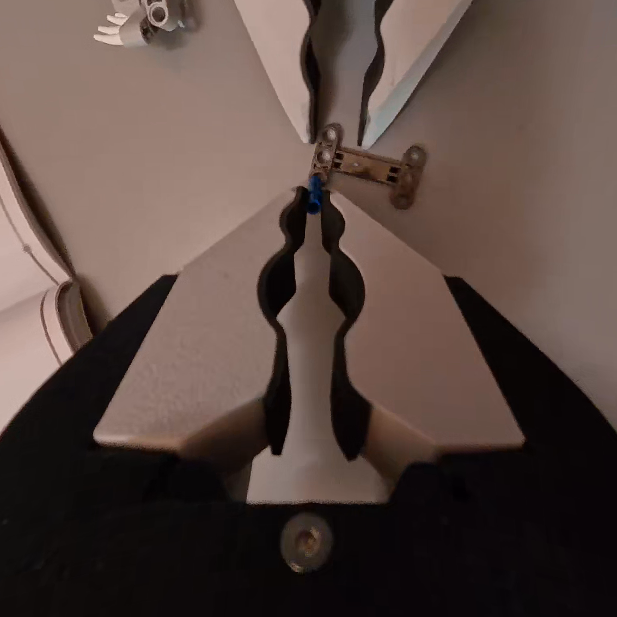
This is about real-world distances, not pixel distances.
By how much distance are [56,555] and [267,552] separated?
24 millimetres

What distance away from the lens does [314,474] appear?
0.645 feet

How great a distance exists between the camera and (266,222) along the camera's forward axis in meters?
0.113

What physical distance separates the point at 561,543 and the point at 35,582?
0.198 ft

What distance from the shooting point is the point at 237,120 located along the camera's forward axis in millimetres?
161

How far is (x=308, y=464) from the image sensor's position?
0.196 meters

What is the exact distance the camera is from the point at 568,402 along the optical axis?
0.240ft

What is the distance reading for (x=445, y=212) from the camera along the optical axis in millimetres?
164

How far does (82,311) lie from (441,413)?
15.7 cm

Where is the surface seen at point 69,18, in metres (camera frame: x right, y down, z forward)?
(-0.093, -0.114, 0.155)

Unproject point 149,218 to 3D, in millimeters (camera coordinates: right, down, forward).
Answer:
(-64, -38, 174)

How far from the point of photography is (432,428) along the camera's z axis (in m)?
0.070

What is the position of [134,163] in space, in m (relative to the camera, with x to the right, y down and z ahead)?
(-0.070, -0.059, 0.169)

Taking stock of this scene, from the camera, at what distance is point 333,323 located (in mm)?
179

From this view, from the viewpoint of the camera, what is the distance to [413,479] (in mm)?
63
